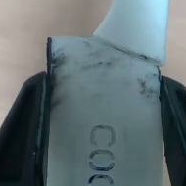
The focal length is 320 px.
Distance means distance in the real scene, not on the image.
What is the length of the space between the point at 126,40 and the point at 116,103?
0.083 feet

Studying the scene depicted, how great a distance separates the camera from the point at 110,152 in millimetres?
118

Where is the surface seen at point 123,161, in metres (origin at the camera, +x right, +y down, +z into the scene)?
(0.011, 0.025, 0.117)

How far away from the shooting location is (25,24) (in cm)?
30.5

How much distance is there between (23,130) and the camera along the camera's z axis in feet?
0.337

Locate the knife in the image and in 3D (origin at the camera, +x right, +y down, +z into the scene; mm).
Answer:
(106, 154), at (5, 22, 118)

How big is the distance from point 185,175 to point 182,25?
242 mm

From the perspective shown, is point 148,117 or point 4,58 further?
point 4,58

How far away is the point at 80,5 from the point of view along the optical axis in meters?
0.311

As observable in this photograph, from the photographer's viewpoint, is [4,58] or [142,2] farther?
[4,58]

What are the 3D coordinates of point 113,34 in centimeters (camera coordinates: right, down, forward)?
(0.8, -2.3, 12.7)

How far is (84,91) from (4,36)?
0.202 meters

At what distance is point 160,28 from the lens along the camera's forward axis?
5.14 inches

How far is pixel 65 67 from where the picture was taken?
126 millimetres

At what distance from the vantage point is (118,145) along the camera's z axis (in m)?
0.118

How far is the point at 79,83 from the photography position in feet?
0.405
